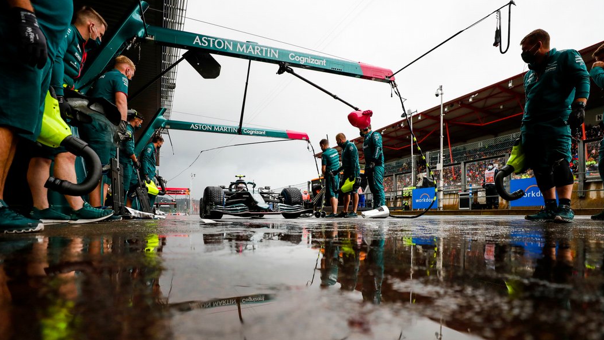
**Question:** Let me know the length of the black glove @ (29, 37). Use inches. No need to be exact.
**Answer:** About 9 inches, I think.

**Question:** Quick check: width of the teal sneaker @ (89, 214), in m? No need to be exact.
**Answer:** It's about 0.11 meters across.

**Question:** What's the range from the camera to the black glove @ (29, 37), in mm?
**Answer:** 1310 millimeters from the camera.

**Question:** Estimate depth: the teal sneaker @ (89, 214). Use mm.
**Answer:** Maybe 2232 millimeters.

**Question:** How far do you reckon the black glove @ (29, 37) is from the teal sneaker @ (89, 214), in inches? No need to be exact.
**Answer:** Around 45 inches, point to point.

